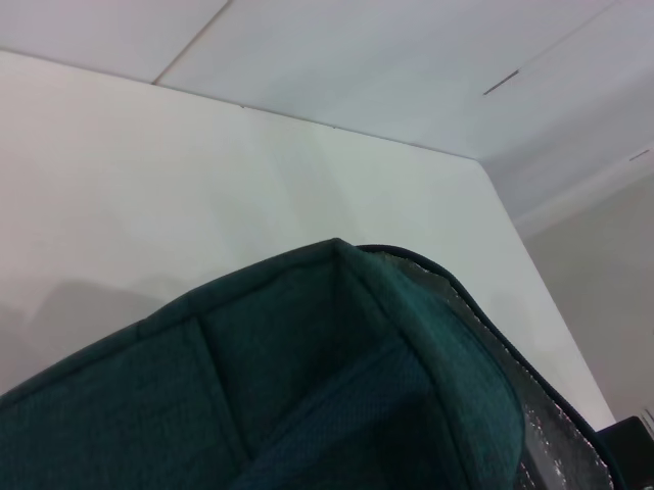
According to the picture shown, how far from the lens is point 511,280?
0.803 meters

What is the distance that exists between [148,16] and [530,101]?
0.519 meters

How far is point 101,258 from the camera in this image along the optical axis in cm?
35.5

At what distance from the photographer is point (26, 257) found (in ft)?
1.054

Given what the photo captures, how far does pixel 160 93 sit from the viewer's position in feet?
1.493

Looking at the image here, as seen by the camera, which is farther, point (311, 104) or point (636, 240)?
point (636, 240)

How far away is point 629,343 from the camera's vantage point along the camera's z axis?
59.24 inches

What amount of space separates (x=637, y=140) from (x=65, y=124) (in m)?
1.026

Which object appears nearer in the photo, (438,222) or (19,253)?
(19,253)

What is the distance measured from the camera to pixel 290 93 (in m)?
0.533

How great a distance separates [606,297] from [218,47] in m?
1.349

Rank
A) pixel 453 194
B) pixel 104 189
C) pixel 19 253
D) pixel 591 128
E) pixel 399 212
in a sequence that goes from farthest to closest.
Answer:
pixel 591 128, pixel 453 194, pixel 399 212, pixel 104 189, pixel 19 253

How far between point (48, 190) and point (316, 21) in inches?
8.67

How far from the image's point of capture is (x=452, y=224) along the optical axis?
2.429 ft

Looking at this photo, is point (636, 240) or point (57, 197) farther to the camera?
point (636, 240)

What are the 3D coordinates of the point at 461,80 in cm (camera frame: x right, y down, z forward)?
(14.1, -16.9, 62.8)

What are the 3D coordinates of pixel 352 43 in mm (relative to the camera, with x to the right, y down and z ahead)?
(25, -161, 492)

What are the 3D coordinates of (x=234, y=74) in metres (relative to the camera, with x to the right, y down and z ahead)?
(-0.065, -0.133, 0.475)

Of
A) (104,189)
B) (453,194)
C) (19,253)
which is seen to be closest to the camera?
(19,253)

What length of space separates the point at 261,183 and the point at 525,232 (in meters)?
1.171

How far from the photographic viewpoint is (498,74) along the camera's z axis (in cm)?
64.5

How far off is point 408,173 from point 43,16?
44.2 centimetres

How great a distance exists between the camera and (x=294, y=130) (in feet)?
1.876
